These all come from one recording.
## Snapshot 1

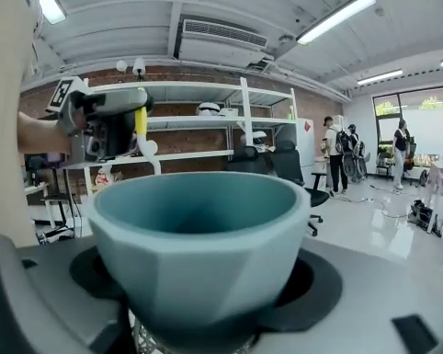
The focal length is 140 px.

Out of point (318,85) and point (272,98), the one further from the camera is point (318,85).
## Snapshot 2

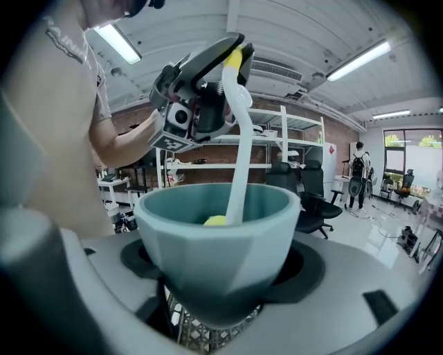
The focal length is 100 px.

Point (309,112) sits 7 feet from the camera.
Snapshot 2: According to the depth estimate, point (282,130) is 5 feet from the camera.
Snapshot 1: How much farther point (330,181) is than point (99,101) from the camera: 10 feet.
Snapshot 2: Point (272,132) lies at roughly 5 feet from the camera.
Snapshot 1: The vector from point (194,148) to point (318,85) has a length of 12 feet.
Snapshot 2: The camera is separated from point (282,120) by 5 feet.
